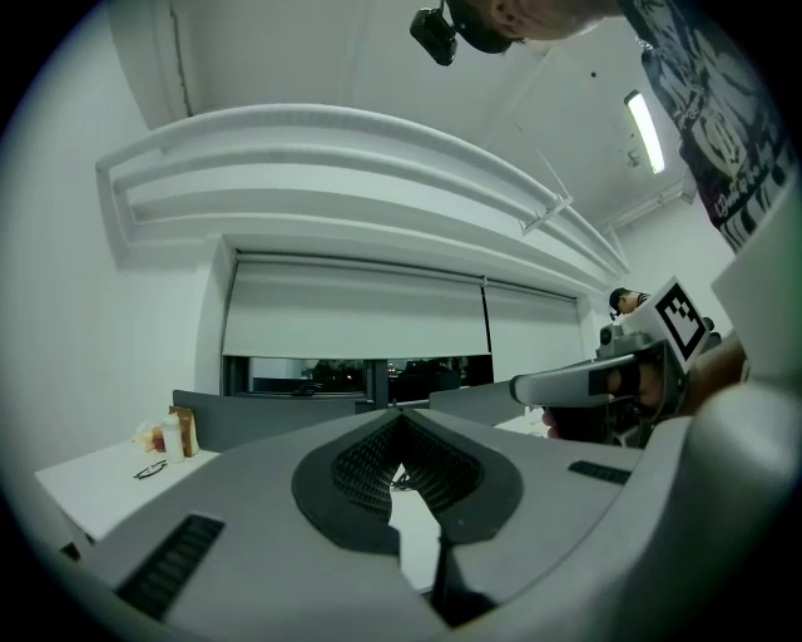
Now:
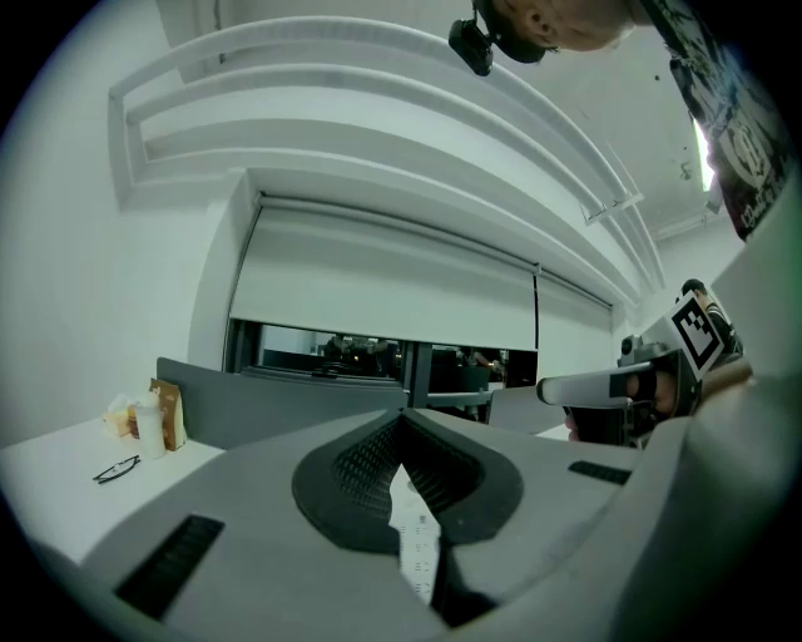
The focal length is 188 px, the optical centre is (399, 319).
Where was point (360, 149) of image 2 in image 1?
[312, 208]
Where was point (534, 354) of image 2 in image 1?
[489, 356]
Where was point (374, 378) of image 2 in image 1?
[343, 393]
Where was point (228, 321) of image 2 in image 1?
[222, 358]
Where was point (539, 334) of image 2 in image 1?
[491, 338]
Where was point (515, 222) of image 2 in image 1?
[453, 246]
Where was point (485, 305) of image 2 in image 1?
[435, 321]
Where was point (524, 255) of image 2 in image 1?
[470, 271]
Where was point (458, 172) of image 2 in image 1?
[395, 214]
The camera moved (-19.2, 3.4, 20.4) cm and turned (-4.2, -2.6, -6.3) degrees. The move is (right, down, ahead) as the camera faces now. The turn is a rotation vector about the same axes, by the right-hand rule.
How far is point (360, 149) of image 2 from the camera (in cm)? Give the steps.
In image 1: (312, 208)
Lens distortion: too large to triangulate
Depth by eye ≈ 67.1 cm
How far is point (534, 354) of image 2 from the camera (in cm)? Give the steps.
In image 1: (489, 356)
Lens distortion: too large to triangulate
Depth by eye ≈ 111.9 cm
